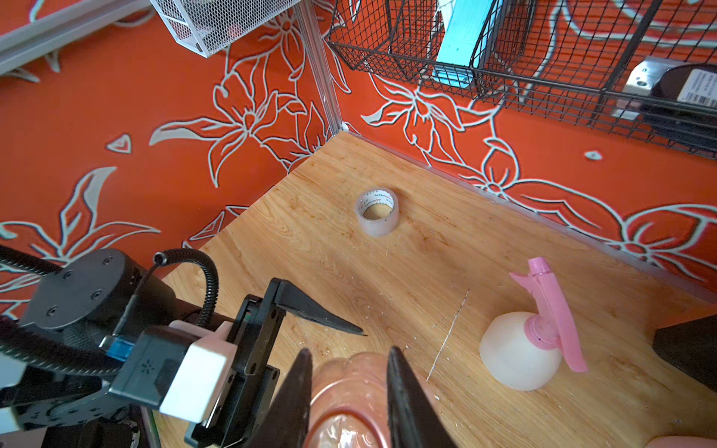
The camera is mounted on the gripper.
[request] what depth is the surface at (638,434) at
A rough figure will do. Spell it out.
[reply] three hundred one millimetres
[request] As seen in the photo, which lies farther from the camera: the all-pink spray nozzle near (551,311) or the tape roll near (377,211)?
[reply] the tape roll
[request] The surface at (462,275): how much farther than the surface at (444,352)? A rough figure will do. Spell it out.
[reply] sixty-two millimetres
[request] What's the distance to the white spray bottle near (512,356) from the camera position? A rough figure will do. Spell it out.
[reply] two hundred ninety-two millimetres
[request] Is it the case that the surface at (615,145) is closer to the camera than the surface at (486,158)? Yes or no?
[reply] yes
